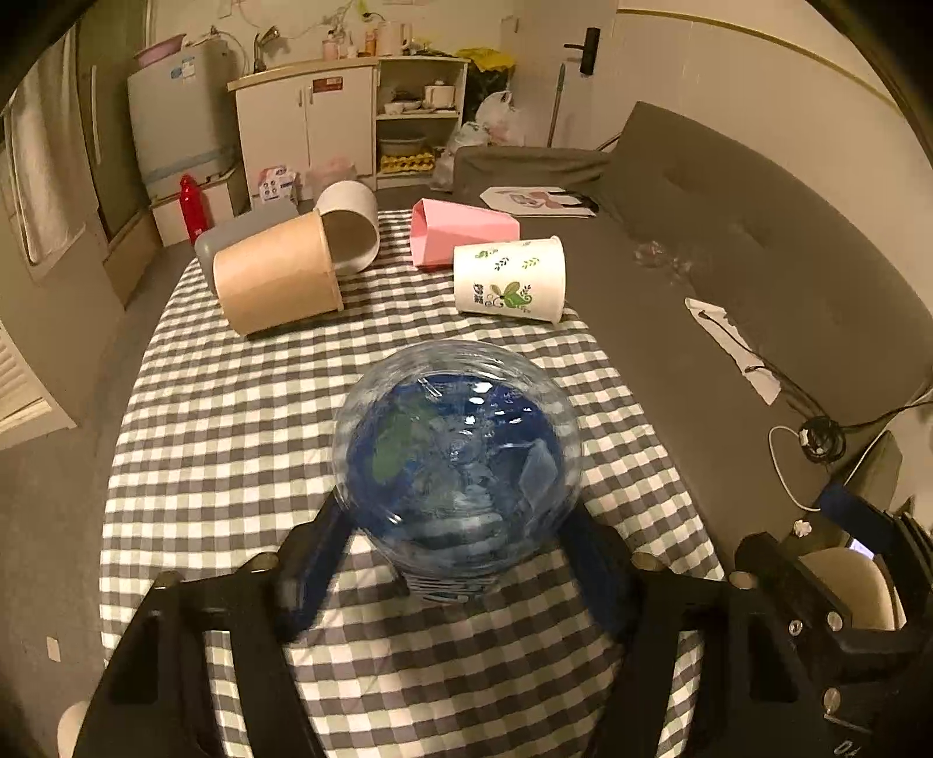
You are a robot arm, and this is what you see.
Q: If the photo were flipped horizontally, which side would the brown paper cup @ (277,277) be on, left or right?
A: right
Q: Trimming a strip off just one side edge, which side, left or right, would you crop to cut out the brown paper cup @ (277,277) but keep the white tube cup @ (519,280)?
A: left
